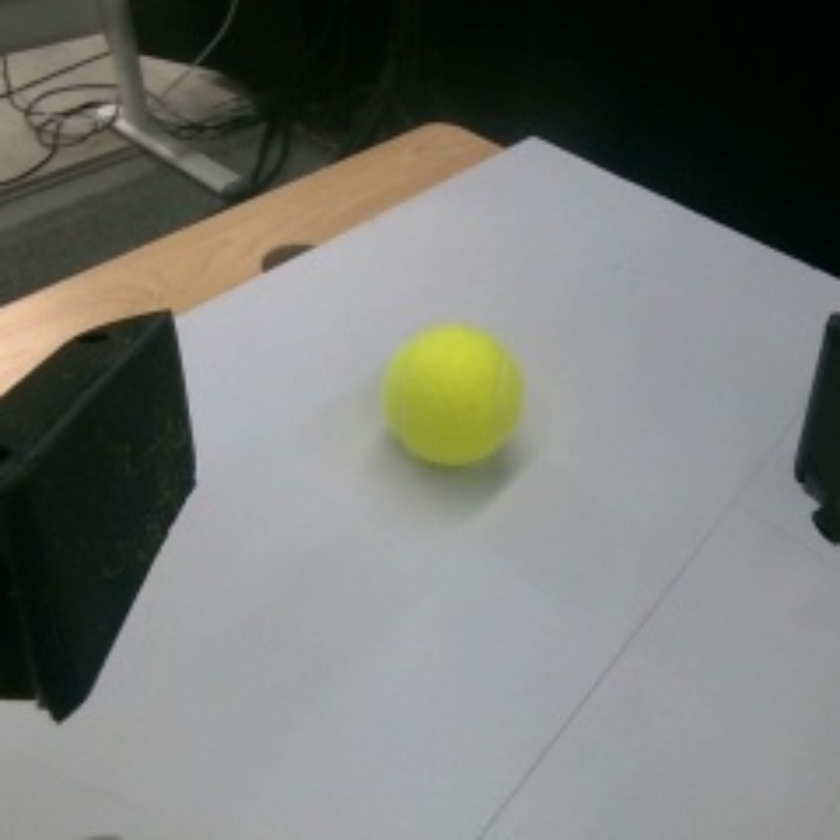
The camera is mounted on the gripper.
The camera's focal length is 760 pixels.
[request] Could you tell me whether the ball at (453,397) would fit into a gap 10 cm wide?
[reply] Yes.
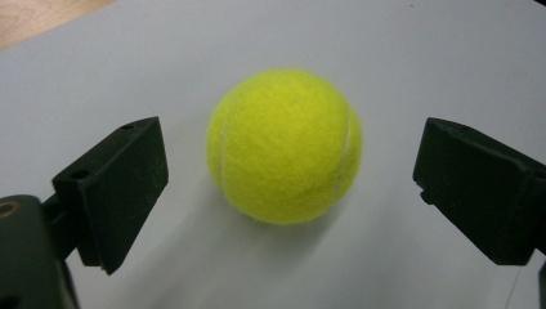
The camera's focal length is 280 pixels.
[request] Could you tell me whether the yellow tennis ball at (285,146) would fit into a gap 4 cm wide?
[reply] No.
